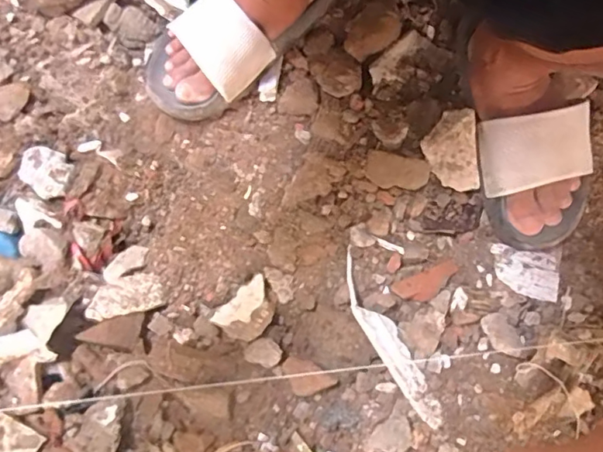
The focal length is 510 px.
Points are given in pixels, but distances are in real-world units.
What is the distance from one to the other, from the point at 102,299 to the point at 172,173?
0.474 feet

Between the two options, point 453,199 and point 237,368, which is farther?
point 453,199

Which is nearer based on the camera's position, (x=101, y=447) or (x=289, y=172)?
(x=101, y=447)

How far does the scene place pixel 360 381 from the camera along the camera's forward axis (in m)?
0.478

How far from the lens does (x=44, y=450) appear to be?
1.436 ft

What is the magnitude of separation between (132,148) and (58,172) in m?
0.077

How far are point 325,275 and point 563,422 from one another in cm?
24.9

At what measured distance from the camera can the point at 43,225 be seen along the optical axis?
0.524 metres

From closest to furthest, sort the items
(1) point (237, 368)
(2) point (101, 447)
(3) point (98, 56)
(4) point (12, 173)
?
1. (2) point (101, 447)
2. (1) point (237, 368)
3. (4) point (12, 173)
4. (3) point (98, 56)

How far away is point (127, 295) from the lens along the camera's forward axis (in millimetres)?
494

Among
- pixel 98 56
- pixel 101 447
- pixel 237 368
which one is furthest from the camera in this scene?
pixel 98 56

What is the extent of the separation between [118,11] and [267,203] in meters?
0.307

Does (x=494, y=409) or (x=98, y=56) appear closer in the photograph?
(x=494, y=409)

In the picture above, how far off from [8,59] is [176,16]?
19.8cm

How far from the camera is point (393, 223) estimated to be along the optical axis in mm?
534

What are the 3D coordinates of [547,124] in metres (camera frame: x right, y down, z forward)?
(0.239, -0.098, 0.499)

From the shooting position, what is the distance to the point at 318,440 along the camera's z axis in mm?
461

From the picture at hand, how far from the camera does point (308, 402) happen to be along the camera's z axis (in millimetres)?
471

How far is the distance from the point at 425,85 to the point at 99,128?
358 millimetres

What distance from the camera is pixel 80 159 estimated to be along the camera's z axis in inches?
21.34

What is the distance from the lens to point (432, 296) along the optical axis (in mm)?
515

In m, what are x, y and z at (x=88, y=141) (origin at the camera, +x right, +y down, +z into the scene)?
(-0.222, -0.088, 0.536)

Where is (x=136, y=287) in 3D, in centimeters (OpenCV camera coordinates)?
(-16.0, 6.0, 50.1)
